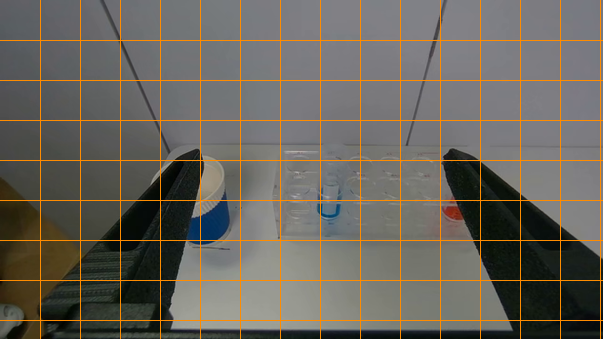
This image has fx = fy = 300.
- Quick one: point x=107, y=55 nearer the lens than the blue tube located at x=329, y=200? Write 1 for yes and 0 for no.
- 0
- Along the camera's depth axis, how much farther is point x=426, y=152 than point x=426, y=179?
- 3.4 inches
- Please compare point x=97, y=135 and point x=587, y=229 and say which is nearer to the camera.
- Point x=587, y=229
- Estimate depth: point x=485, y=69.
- 15.6 inches
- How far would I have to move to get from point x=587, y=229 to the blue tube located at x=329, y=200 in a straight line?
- 13.4 inches
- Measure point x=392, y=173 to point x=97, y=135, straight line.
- 19.3 inches
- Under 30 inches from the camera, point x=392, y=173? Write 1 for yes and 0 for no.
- 1
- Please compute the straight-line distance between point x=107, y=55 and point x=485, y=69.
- 20.0 inches
